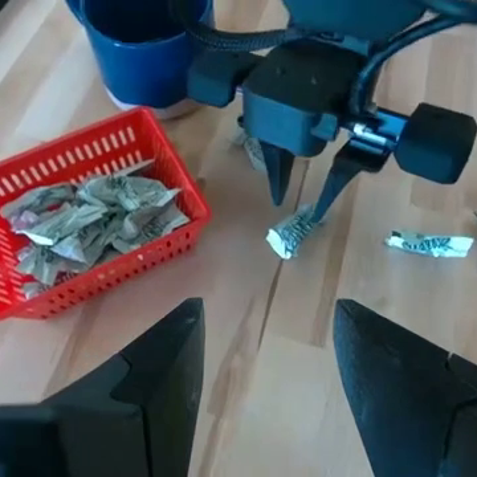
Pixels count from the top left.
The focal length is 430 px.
To put the dark blue mug dead centre, is aiming the camera a bit more to the left the correct fix?
=> Yes
Would someone who claims the red basket at (123, 141) lies right of the image centre be mistaken?
=> Yes
